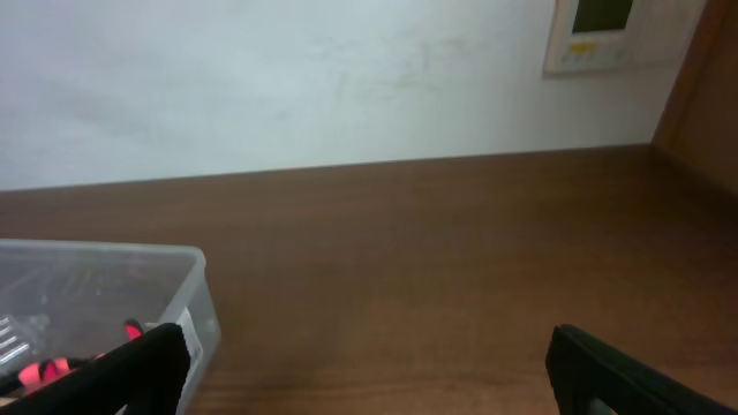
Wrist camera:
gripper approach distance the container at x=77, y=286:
23.3 centimeters
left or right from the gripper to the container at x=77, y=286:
left
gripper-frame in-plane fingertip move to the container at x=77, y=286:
29.3 centimeters left, 15.8 centimeters down
